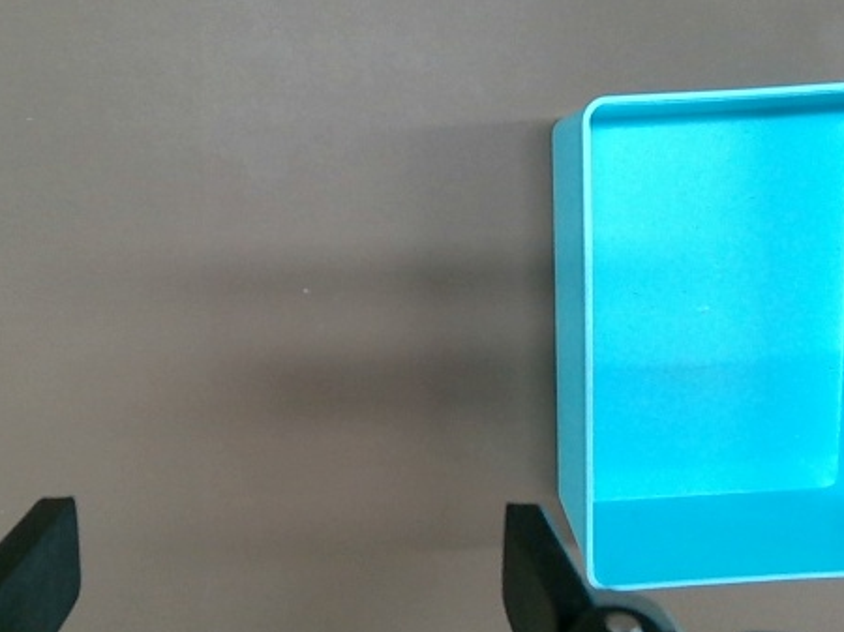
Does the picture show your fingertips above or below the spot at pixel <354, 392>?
below

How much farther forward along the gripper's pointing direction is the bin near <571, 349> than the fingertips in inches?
~13.1 inches

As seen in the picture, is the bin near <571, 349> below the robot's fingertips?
no

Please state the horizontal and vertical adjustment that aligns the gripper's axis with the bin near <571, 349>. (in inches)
right by 6.7 inches; down by 1.7 inches

